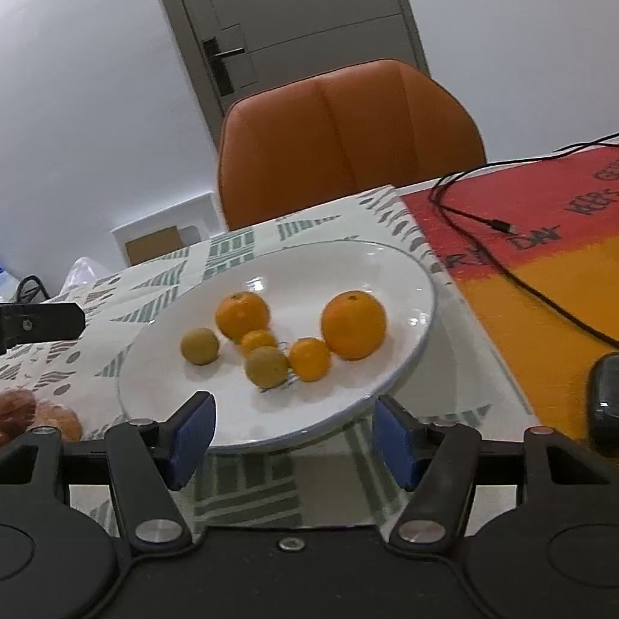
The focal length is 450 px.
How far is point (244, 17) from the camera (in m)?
1.430
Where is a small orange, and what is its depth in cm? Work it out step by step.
Location: (310, 359)
Opposite edges: (310, 337), (310, 382)
Size in the image = 382 - 337 = 45 px
True size ≈ 2.6 cm
Distance from the camera = focal length · true size / size in the image = 450 · 2.6 / 45 = 26.0 cm
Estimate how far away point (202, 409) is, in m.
0.117
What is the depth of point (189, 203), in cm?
173.0
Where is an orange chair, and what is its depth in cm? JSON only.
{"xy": [348, 139], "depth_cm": 78.4}
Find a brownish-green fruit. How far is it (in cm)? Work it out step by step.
Location: (267, 365)
Opposite edges: (244, 368), (289, 368)
Size in the image = 289 - 244 = 45 px
True size ≈ 2.7 cm
Distance from the camera = focal length · true size / size in the image = 450 · 2.7 / 45 = 27.0 cm
